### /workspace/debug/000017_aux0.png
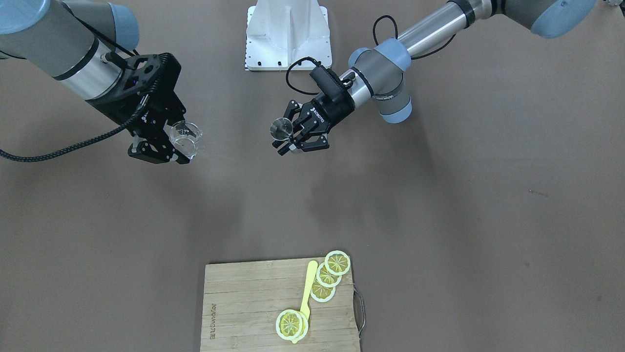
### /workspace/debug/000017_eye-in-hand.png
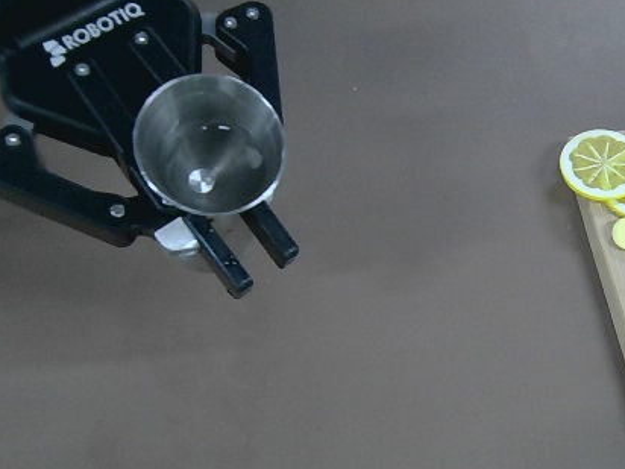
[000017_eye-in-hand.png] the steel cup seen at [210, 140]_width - 5.0 centimeters
